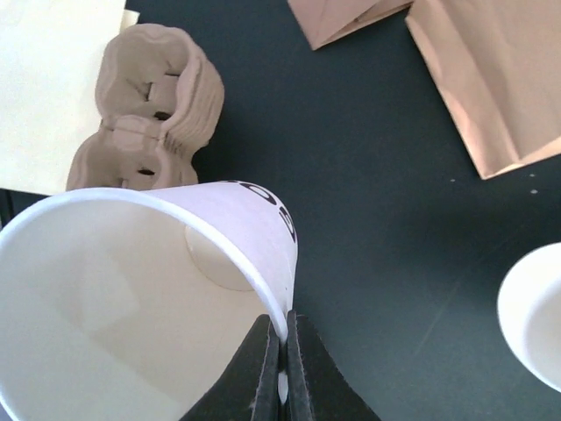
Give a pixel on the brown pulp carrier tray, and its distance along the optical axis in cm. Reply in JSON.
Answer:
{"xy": [145, 106], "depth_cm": 37.2}

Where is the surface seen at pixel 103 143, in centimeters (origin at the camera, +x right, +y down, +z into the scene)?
(-17.6, -6.9, 33.8)

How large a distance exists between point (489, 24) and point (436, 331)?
0.932ft

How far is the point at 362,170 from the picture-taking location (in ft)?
1.28

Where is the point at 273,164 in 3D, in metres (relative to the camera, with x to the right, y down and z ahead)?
(-0.009, -0.058, 0.409)

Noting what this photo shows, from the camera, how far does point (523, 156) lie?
0.30 m

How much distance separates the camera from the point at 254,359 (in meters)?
0.07

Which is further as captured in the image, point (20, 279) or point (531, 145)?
point (531, 145)

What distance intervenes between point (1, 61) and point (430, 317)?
642 millimetres

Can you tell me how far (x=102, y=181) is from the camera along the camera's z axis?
35.2cm

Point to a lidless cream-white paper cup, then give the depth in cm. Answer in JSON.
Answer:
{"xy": [131, 288], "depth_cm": 14.2}

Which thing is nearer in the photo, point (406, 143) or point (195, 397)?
point (195, 397)

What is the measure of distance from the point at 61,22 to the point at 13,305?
509mm

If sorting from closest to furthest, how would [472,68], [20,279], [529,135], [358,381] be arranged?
[20,279]
[529,135]
[472,68]
[358,381]

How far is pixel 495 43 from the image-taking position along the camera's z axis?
279 mm

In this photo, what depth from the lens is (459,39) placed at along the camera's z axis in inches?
12.66

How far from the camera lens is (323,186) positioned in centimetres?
39.4

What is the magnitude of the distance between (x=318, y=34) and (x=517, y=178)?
0.28 metres

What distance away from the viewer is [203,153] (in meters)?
0.43
